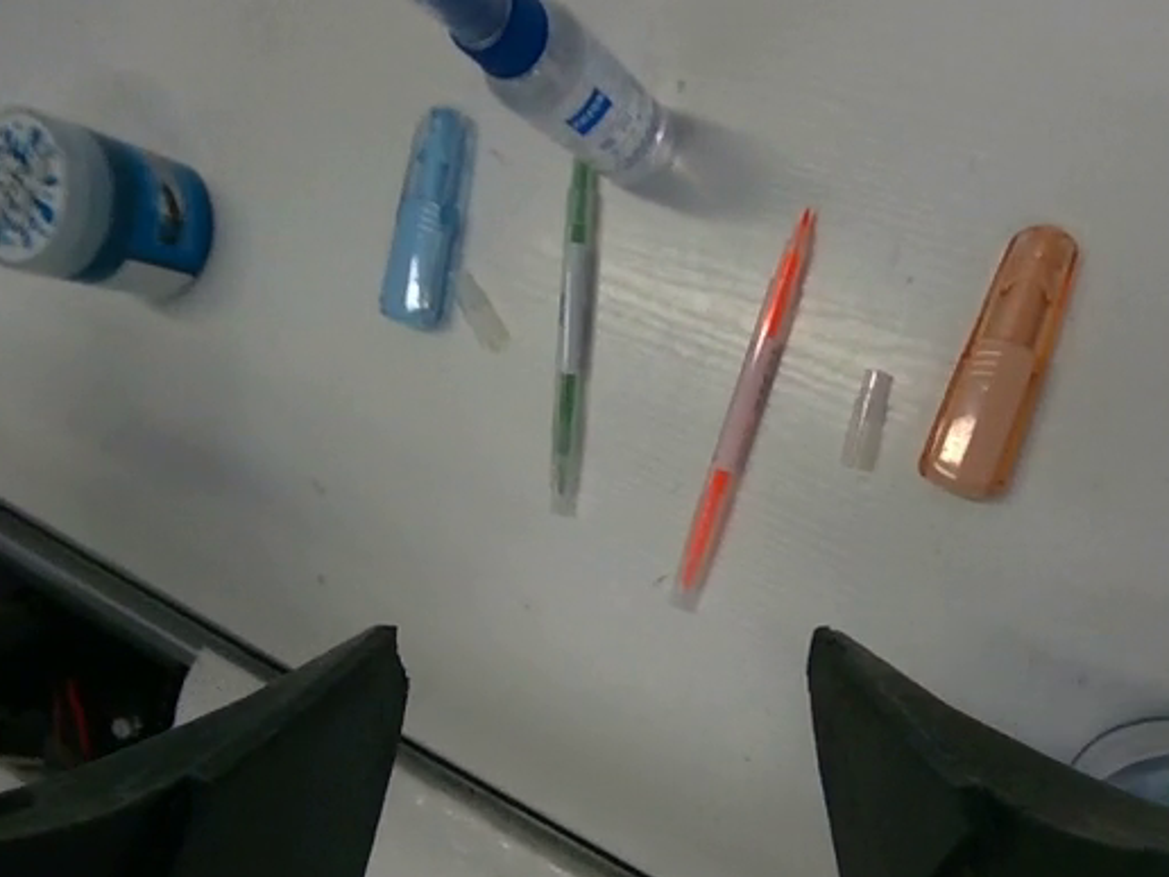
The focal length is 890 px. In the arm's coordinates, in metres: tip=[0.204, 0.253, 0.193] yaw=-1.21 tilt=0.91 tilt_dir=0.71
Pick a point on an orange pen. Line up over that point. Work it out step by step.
Orange pen: pixel (782, 300)
Where the gripper would land: (831, 576)
Gap right in the image: about -0.017 m
Gap up in the image: about 0.095 m
Image right, in the arm's axes = (cos(yaw), sin(yaw)) = (cos(-1.21), sin(-1.21)) = (0.353, -0.936)
Image up, in the arm's axes = (-sin(yaw), cos(yaw)) = (0.936, 0.353)
Move = gap right * image right + gap up * image up = -0.017 * (0.353, -0.936) + 0.095 * (0.936, 0.353) = (0.083, 0.049) m
New position = tip + move = (0.204, 0.253) + (0.083, 0.049) = (0.287, 0.302) m
Length of the move = sqrt(0.083^2 + 0.049^2) = 0.096 m
Lined up to begin with (within 0.02 m)? 0.096 >= 0.02, so no
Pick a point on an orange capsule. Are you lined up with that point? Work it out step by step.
Orange capsule: pixel (984, 420)
Where the gripper would land: (831, 576)
Gap right in the image: about 0.050 m
Gap up in the image: about 0.051 m
Image right, in the arm's axes = (cos(yaw), sin(yaw)) = (cos(-1.21), sin(-1.21)) = (0.353, -0.936)
Image up, in the arm's axes = (-sin(yaw), cos(yaw)) = (0.936, 0.353)
Move = gap right * image right + gap up * image up = 0.050 * (0.353, -0.936) + 0.051 * (0.936, 0.353) = (0.065, -0.029) m
New position = tip + move = (0.204, 0.253) + (0.065, -0.029) = (0.269, 0.224) m
Length of the move = sqrt(0.065^2 + (-0.029)^2) = 0.071 m
Lined up (within 0.02 m)? 0.071 >= 0.02, so no
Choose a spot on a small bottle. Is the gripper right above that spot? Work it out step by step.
Small bottle: pixel (78, 205)
Where the gripper would land: (831, 576)
Gap right in the image: about -0.279 m
Gap up in the image: about 0.142 m
Image right, in the arm's axes = (cos(yaw), sin(yaw)) = (cos(-1.21), sin(-1.21)) = (0.353, -0.936)
Image up, in the arm's axes = (-sin(yaw), cos(yaw)) = (0.936, 0.353)
Move = gap right * image right + gap up * image up = -0.279 * (0.353, -0.936) + 0.142 * (0.936, 0.353) = (0.034, 0.311) m
New position = tip + move = (0.204, 0.253) + (0.034, 0.311) = (0.238, 0.564) m
Length of the move = sqrt(0.034^2 + 0.311^2) = 0.313 m
Lined up (within 0.02 m)? 0.313 >= 0.02, so no
